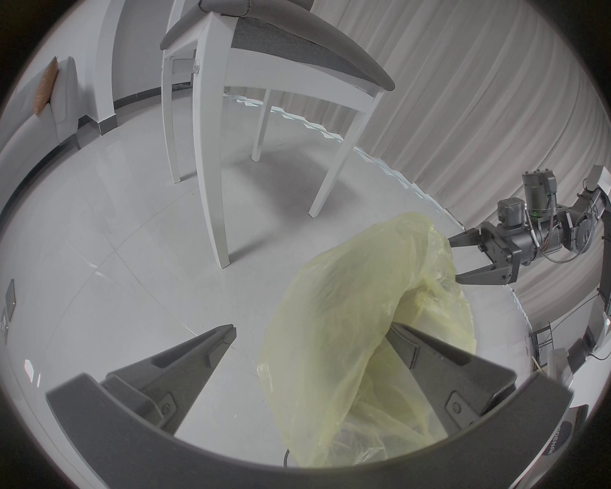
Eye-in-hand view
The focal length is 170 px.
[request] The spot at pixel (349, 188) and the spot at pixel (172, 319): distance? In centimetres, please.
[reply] About 82.6 cm, straight-line.
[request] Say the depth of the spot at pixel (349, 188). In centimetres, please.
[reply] It's about 77.3 cm away.
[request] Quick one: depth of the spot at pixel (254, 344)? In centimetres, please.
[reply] It's roughly 30.1 cm from the lens.
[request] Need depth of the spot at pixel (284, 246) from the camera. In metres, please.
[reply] Close to 0.462 m.
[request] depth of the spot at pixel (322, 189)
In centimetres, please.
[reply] I'd say 48.1 cm.
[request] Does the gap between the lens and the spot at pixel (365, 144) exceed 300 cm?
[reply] nope
